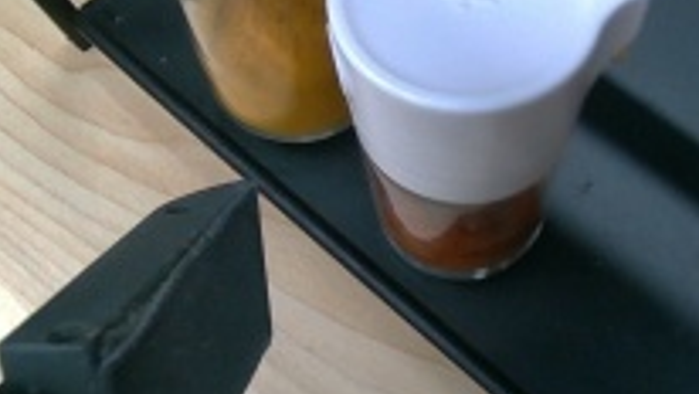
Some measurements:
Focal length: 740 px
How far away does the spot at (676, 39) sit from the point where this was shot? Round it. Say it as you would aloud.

Twenty-nine centimetres.

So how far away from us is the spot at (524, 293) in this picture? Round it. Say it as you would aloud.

Twenty-six centimetres.

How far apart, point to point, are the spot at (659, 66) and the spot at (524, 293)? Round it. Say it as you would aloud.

Eleven centimetres.

